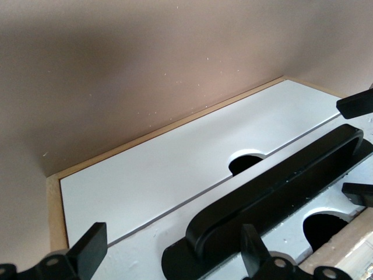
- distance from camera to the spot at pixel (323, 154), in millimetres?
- about 173 millimetres
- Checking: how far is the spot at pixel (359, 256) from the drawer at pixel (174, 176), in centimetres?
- about 15.1 centimetres
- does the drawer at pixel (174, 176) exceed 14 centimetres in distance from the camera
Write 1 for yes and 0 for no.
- 1
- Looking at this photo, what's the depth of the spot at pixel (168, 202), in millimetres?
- about 198 millimetres
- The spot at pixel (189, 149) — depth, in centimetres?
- about 25.0 centimetres
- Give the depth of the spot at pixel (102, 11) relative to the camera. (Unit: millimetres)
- about 188 millimetres
